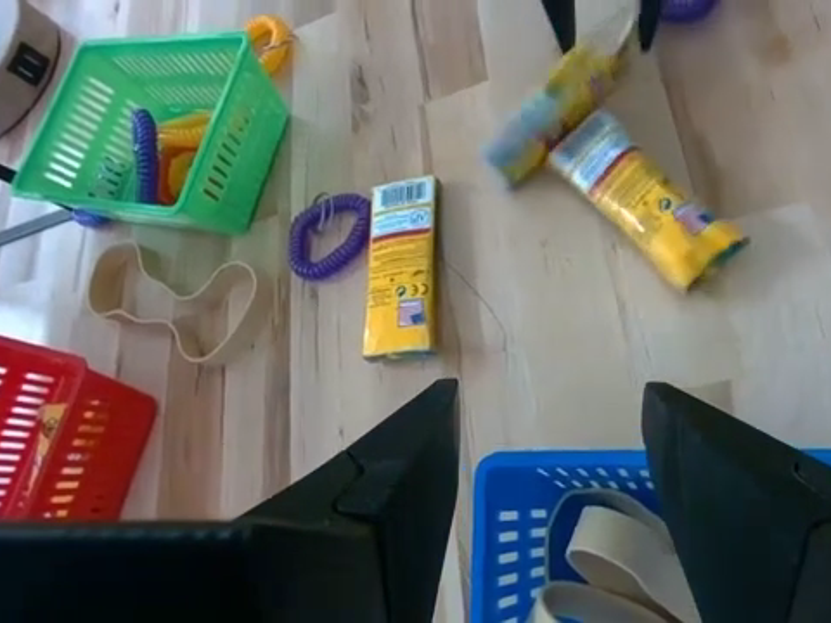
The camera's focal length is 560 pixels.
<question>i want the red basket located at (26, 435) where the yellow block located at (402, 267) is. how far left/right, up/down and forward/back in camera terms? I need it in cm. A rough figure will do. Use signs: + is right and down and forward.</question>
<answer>(+24, -10, -6)</answer>
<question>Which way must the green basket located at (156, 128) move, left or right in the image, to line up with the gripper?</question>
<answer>right</answer>
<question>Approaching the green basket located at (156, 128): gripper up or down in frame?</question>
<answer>up</answer>
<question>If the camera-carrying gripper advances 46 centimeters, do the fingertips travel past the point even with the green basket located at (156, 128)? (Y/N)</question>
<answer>Y.</answer>
